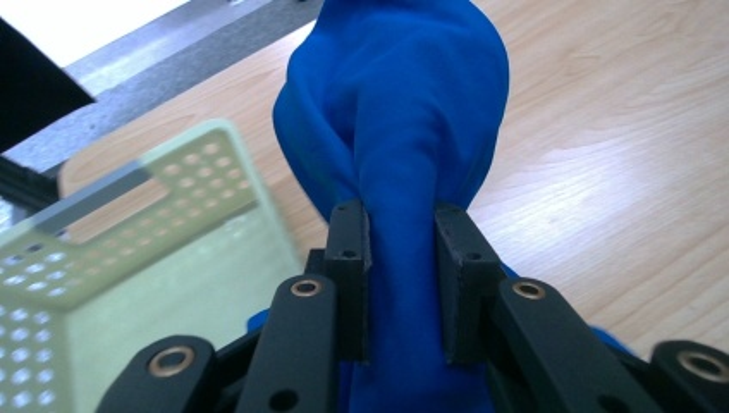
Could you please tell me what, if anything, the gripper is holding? The gripper is holding a piece of blue fabric between its black jaws.
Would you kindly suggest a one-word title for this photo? Grasp
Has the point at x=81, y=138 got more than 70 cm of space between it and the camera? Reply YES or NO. YES
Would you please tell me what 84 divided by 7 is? It is 12.
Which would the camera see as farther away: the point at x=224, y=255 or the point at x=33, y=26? point at x=33, y=26
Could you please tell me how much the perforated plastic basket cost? I'm sorry, but I can't tell the basket's price from a photo.
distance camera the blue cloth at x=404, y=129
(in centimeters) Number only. 10.8
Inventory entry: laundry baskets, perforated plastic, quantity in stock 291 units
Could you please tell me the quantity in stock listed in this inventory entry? The listed quantity in stock is 291 units.
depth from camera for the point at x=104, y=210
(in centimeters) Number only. 34.5
